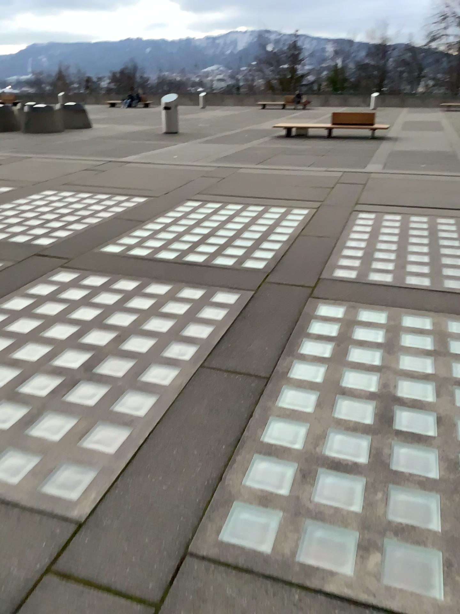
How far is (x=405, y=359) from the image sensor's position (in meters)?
2.81

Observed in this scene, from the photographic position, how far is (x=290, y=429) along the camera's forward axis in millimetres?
2287

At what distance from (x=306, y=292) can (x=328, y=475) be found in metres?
1.85

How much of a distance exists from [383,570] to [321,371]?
3.96 feet

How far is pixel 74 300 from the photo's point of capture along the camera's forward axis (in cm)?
362

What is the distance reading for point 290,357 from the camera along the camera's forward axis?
9.42 feet

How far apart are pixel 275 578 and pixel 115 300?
2.39 metres

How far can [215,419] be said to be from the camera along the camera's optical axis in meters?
2.34

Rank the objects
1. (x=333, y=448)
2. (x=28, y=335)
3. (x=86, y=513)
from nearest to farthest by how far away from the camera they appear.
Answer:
(x=86, y=513) → (x=333, y=448) → (x=28, y=335)

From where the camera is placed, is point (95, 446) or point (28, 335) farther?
point (28, 335)

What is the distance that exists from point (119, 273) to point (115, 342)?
3.85ft

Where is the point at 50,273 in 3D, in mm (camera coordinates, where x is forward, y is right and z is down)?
(4105, -1435, -215)

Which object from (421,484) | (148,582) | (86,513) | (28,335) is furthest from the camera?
(28,335)

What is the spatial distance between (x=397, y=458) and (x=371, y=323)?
1.27 m

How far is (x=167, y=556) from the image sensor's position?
1.68 metres

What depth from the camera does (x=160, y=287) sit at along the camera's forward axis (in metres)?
3.79

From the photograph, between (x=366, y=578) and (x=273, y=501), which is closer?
(x=366, y=578)

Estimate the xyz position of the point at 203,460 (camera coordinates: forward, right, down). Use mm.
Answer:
(2096, -104, 656)

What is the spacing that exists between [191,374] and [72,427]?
0.67 meters

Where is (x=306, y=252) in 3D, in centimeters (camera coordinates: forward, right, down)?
(450, 68, -43)

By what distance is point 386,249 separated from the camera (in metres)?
4.52

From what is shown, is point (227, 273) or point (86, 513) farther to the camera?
point (227, 273)

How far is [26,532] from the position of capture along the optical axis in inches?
69.6
